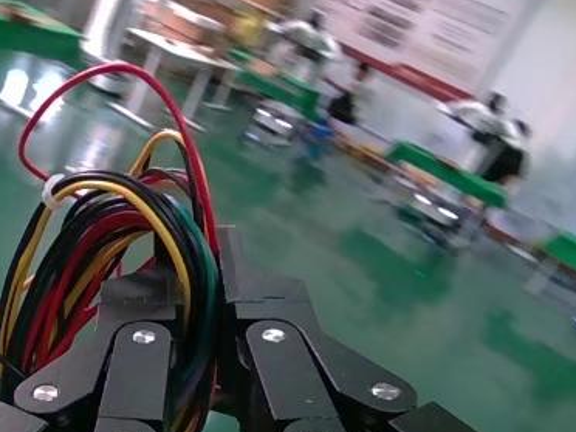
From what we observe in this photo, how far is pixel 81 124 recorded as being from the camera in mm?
4468

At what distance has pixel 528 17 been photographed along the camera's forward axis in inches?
245.69

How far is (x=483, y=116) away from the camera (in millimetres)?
5999

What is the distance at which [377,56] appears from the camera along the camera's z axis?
22.179 ft

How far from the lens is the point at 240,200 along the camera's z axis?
4.66m

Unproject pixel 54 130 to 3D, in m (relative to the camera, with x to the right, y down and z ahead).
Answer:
(-1.472, -0.545, 4.117)

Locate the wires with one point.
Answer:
(112, 248)

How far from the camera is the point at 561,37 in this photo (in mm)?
6151

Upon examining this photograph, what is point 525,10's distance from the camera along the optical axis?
625.5 centimetres

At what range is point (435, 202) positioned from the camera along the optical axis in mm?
6030
